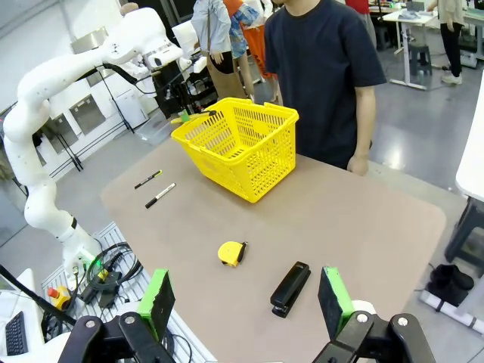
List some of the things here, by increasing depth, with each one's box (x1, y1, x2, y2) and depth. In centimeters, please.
1. black stapler: [271, 262, 311, 318]; 49.6 cm
2. white table: [456, 77, 484, 315]; 59.8 cm
3. yellow tape measure: [218, 241, 248, 267]; 64.5 cm
4. white table: [0, 268, 45, 363]; 79.8 cm
5. red emergency stop button: [48, 287, 60, 299]; 80.6 cm
6. yellow plastic basket: [172, 98, 299, 203]; 99.3 cm
7. black stool: [445, 197, 484, 268]; 100.9 cm
8. black shoe: [426, 280, 468, 307]; 105.5 cm
9. black shoe: [430, 265, 474, 291]; 112.6 cm
10. white table: [383, 9, 436, 90]; 212.5 cm
11. black stool: [408, 43, 433, 76]; 273.7 cm
12. black stool: [374, 26, 392, 50]; 378.8 cm

